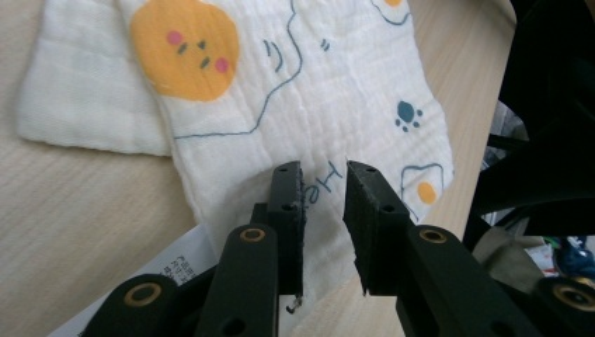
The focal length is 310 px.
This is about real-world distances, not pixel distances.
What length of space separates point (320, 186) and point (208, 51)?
6.2cm

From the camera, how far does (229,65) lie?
0.11 meters

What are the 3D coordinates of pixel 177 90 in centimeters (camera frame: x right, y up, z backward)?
(-4.0, 2.6, -10.0)

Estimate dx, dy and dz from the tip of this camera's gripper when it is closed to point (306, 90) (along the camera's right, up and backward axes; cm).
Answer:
(-0.6, 4.0, -1.3)

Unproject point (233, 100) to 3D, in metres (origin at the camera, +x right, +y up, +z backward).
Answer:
(-0.023, 0.025, -0.110)

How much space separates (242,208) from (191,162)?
0.075 ft

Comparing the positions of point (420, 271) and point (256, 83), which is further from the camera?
point (256, 83)

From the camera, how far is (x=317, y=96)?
12.8cm

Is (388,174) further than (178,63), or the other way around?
(388,174)

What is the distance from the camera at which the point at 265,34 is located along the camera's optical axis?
121 mm

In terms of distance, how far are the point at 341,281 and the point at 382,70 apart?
10.5cm

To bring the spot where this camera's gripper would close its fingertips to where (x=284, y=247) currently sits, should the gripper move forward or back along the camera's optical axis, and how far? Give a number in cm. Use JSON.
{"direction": "back", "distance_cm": 4.0}

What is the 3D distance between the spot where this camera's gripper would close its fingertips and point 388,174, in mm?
40

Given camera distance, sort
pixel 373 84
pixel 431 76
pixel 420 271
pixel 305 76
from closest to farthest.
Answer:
pixel 420 271 → pixel 305 76 → pixel 373 84 → pixel 431 76

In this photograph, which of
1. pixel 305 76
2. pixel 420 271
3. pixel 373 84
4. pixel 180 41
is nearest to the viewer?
pixel 420 271

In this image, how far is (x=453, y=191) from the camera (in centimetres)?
16.5

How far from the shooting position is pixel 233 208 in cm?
9.0

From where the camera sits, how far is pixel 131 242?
87 mm

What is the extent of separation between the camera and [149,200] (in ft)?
0.30

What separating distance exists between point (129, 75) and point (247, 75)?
0.04m

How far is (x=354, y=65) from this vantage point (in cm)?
14.7

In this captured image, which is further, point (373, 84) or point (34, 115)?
point (373, 84)

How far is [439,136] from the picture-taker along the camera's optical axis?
0.17m

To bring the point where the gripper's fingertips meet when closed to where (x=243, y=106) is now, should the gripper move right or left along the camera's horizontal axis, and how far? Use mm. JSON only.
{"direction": "left", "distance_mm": 29}

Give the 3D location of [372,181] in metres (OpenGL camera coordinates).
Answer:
(0.021, -0.004, -0.086)

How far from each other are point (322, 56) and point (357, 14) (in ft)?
0.12
